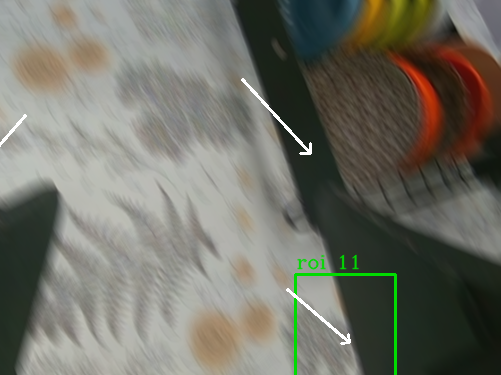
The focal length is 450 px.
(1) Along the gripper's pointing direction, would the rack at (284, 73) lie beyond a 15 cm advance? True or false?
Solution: True.
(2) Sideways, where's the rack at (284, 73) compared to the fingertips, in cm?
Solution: 7.6 cm right.
